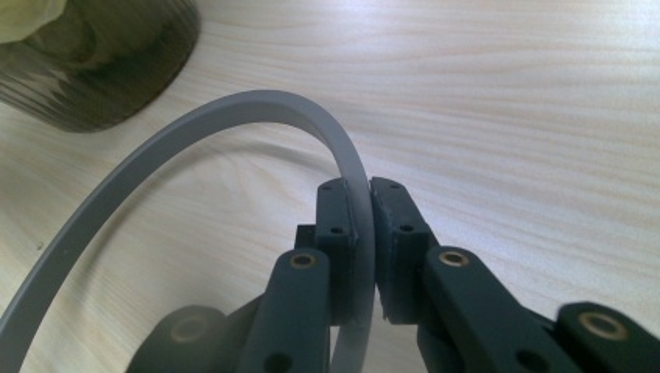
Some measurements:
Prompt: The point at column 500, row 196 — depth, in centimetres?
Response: 15.1 centimetres

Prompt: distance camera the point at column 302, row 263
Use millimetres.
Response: 72 millimetres

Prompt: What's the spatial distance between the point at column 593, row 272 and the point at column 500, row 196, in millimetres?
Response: 44 millimetres

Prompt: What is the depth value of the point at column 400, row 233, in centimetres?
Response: 7.7 centimetres

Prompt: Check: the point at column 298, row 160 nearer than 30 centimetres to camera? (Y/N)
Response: Y

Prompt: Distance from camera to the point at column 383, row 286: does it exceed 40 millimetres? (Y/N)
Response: Y

